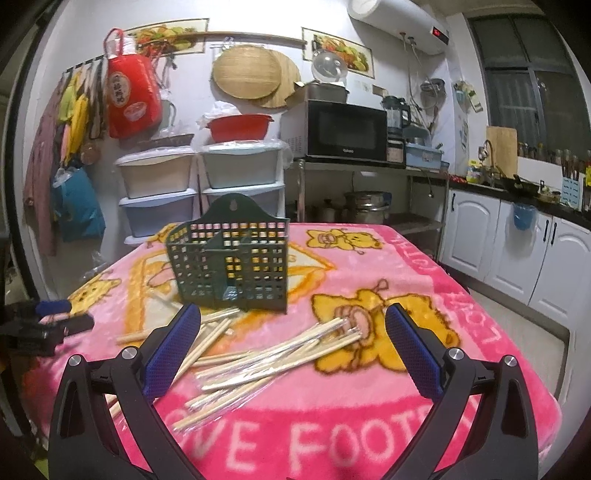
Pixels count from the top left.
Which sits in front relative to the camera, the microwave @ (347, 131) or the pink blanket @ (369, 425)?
pink blanket
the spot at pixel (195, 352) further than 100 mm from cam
Yes.
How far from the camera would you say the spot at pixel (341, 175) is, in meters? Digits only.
1.398
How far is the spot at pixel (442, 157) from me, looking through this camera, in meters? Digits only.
1.494
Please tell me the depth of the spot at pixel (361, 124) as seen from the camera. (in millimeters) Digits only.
884
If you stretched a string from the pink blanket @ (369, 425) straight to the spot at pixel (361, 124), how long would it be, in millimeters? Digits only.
1041
